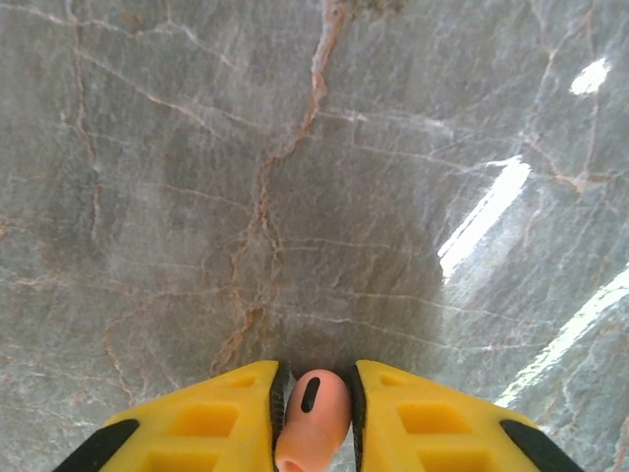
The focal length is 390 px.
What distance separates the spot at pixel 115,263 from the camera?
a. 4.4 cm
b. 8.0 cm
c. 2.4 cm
b
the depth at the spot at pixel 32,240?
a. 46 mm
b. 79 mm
b
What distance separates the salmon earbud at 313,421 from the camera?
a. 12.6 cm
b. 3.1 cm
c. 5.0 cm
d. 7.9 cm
d
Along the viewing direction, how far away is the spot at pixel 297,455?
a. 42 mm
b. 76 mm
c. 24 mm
b
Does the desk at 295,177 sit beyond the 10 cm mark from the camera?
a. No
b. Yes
a
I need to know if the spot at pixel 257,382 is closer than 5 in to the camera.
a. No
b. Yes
b
